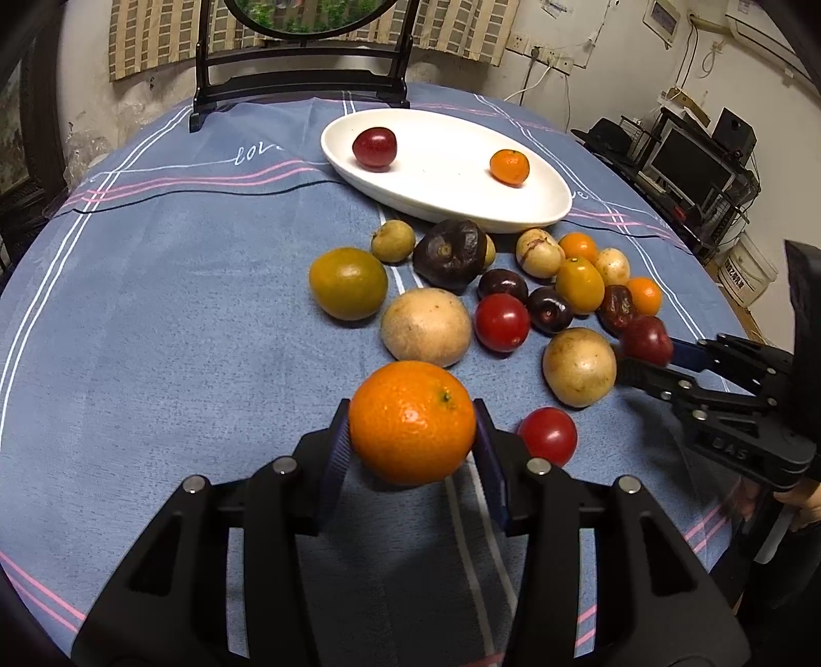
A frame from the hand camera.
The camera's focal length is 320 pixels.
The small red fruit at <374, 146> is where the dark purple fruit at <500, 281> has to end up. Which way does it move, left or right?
left
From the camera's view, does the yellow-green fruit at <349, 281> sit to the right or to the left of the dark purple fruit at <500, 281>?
left
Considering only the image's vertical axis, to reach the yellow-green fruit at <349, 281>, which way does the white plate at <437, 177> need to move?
down
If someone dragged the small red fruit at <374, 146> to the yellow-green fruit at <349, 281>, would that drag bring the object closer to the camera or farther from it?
closer
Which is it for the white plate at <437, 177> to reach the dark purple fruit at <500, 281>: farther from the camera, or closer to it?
closer
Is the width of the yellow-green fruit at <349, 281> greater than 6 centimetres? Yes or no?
No.
